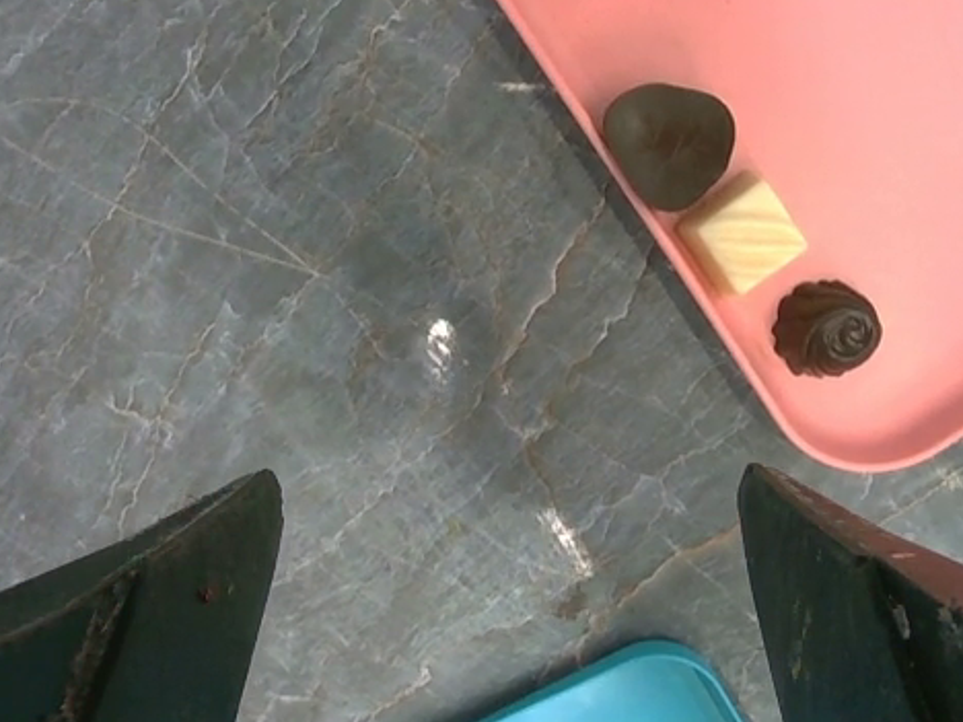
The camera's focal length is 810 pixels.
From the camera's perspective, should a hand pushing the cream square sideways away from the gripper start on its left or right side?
left
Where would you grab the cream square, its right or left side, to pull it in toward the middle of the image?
left
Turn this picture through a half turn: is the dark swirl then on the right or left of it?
left
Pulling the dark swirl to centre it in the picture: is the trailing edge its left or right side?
right
